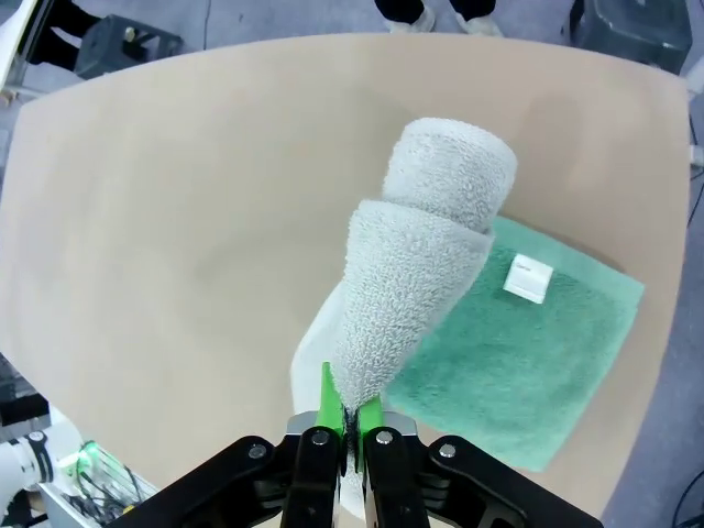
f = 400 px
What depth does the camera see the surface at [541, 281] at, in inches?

11.0 in

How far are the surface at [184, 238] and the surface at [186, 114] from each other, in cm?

15.3 cm

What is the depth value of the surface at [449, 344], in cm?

29.9 cm

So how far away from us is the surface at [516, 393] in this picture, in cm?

28.1 cm

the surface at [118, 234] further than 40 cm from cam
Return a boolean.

True

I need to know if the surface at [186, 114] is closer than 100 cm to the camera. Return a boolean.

True

